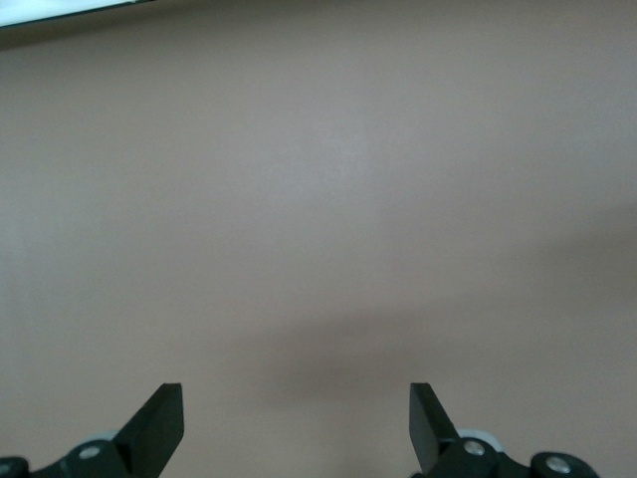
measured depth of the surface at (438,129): 61.5 centimeters.
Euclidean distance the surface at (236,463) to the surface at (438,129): 65.6 centimeters.
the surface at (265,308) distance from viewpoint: 64.5 centimeters.
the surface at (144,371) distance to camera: 66.1 centimeters.
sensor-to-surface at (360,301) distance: 63.7 centimeters.
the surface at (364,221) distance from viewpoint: 62.9 centimeters.
